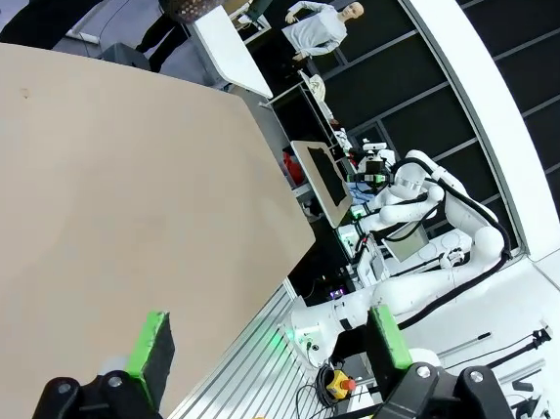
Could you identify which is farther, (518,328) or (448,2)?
(448,2)

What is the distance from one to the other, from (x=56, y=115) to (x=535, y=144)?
5.077 meters

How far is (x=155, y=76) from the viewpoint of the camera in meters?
0.752

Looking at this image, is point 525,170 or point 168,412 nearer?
point 168,412

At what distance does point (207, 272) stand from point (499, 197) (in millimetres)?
4964

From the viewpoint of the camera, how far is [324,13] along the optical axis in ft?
9.427

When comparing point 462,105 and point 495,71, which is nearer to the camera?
point 495,71

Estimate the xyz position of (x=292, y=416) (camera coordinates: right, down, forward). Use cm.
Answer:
(4.0, 59.1, 89.6)

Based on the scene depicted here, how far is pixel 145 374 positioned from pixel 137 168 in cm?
52.0

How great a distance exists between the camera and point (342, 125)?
4906 millimetres

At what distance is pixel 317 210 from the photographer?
2366 mm

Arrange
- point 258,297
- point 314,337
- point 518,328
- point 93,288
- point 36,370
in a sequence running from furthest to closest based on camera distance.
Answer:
point 518,328 → point 314,337 → point 258,297 → point 93,288 → point 36,370

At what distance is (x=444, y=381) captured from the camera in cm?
9.9

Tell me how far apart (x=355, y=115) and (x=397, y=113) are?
59.6 centimetres

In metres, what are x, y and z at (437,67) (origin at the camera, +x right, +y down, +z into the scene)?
(2.150, -1.937, 4.256)

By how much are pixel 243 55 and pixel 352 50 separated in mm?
3569

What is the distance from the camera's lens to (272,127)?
16.007 feet

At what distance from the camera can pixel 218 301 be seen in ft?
2.002

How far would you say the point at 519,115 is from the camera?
12.564 feet

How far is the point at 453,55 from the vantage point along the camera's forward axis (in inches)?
156.38

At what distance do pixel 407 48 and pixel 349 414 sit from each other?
15.652 ft

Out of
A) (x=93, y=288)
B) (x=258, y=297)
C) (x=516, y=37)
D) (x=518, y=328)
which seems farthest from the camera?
(x=516, y=37)

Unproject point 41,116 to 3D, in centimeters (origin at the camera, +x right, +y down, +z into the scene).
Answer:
(-33.8, -13.5, 41.3)
